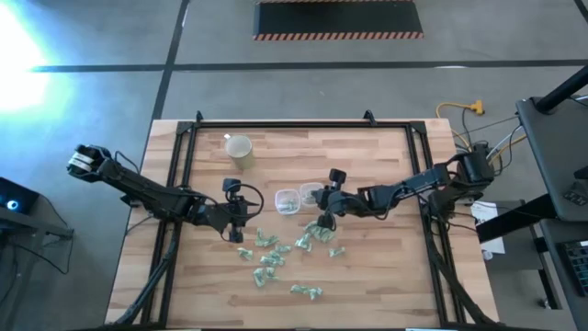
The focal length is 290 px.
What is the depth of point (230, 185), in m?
0.864
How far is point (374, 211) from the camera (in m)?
0.802
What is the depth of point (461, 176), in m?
0.725
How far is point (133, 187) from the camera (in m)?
0.716
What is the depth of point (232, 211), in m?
0.805
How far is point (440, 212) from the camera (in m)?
0.899
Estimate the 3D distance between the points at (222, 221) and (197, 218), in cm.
7.1
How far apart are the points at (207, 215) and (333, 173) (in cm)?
40.4
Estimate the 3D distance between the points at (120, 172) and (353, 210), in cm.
60.1
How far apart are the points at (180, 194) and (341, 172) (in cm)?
47.7
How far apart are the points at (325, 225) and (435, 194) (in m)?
0.353
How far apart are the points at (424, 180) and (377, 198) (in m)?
0.139
